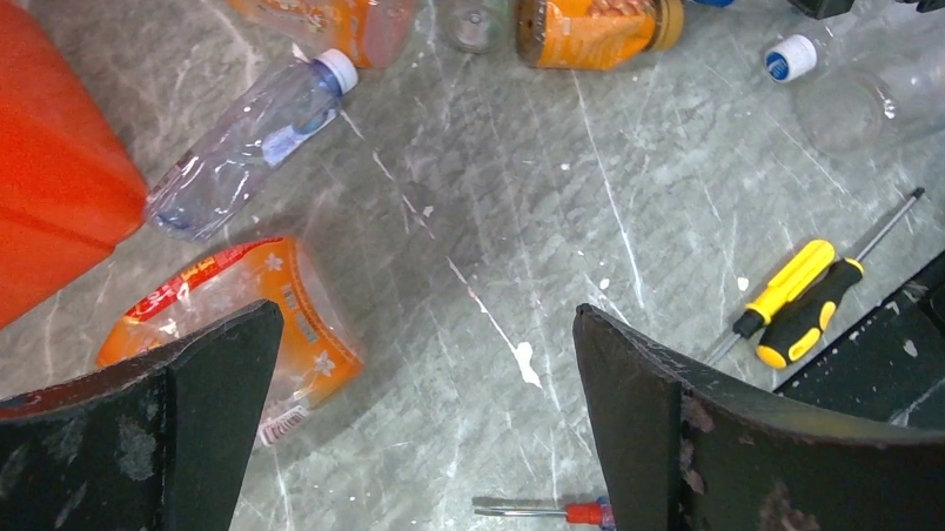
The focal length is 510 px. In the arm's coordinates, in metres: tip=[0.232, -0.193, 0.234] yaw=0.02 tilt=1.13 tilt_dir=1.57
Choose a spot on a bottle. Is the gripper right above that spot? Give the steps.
Bottle: pixel (287, 107)
Going straight down, the gripper lands at: (422, 350)
Error right in the image: about -0.098 m
Error up in the image: about 0.162 m
Image right, in the arm's axes = (cos(yaw), sin(yaw)) = (cos(0.02), sin(0.02)) = (1.000, 0.020)
Image up, in the arm's axes = (-sin(yaw), cos(yaw)) = (-0.020, 1.000)
Move = error right * image right + error up * image up = -0.098 * (1.000, 0.020) + 0.162 * (-0.020, 1.000) = (-0.101, 0.160) m
Target = tip + move = (0.232, -0.193) + (-0.101, 0.160) = (0.131, -0.033) m
Distance to move = sqrt((-0.101)^2 + 0.160^2) = 0.189 m
Lined up (within 0.02 m)? 0.189 >= 0.02, so no
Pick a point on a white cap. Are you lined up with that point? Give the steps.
White cap: pixel (791, 55)
Going straight down, the gripper lands at: (422, 350)
Error right in the image: about 0.280 m
Error up in the image: about 0.224 m
Image right, in the arm's axes = (cos(yaw), sin(yaw)) = (cos(0.02), sin(0.02)) = (1.000, 0.020)
Image up, in the arm's axes = (-sin(yaw), cos(yaw)) = (-0.020, 1.000)
Move = error right * image right + error up * image up = 0.280 * (1.000, 0.020) + 0.224 * (-0.020, 1.000) = (0.276, 0.230) m
Target = tip + move = (0.232, -0.193) + (0.276, 0.230) = (0.508, 0.037) m
Distance to move = sqrt(0.276^2 + 0.230^2) = 0.359 m
Lined up (within 0.02 m)? 0.359 >= 0.02, so no
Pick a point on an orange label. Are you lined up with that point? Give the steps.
Orange label: pixel (602, 11)
Going straight down, the gripper lands at: (422, 350)
Error right in the image: about 0.121 m
Error up in the image: about 0.232 m
Image right, in the arm's axes = (cos(yaw), sin(yaw)) = (cos(0.02), sin(0.02)) = (1.000, 0.020)
Image up, in the arm's axes = (-sin(yaw), cos(yaw)) = (-0.020, 1.000)
Move = error right * image right + error up * image up = 0.121 * (1.000, 0.020) + 0.232 * (-0.020, 1.000) = (0.116, 0.234) m
Target = tip + move = (0.232, -0.193) + (0.116, 0.234) = (0.348, 0.041) m
Distance to move = sqrt(0.116^2 + 0.234^2) = 0.261 m
Lined up (within 0.02 m)? 0.261 >= 0.02, so no
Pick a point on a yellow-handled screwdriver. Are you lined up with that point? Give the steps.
Yellow-handled screwdriver: pixel (795, 330)
Going straight down, the gripper lands at: (422, 350)
Error right in the image: about 0.256 m
Error up in the image: about 0.015 m
Image right, in the arm's axes = (cos(yaw), sin(yaw)) = (cos(0.02), sin(0.02)) = (1.000, 0.020)
Image up, in the arm's axes = (-sin(yaw), cos(yaw)) = (-0.020, 1.000)
Move = error right * image right + error up * image up = 0.256 * (1.000, 0.020) + 0.015 * (-0.020, 1.000) = (0.256, 0.020) m
Target = tip + move = (0.232, -0.193) + (0.256, 0.020) = (0.488, -0.173) m
Distance to move = sqrt(0.256^2 + 0.020^2) = 0.257 m
Lined up (within 0.02 m)? 0.257 >= 0.02, so no
